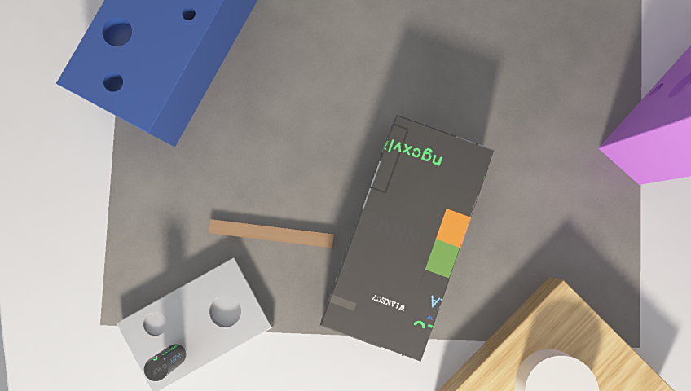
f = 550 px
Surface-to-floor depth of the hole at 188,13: 13 mm
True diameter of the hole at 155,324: 15 mm
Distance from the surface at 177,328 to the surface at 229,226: 71 mm
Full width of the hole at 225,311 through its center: 20 mm
